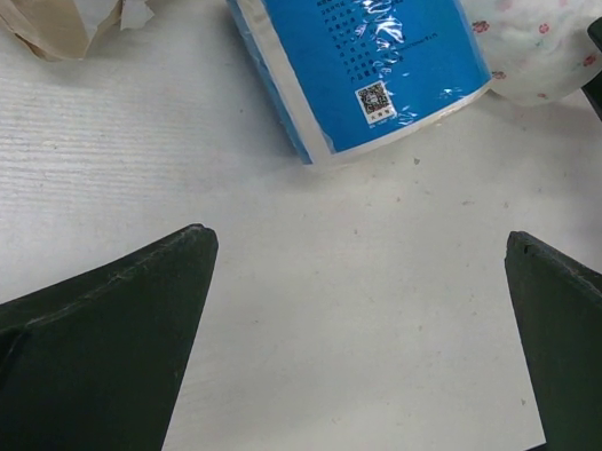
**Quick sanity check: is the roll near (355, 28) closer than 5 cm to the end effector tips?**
No.

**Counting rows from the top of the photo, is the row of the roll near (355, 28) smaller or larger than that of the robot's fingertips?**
Smaller.

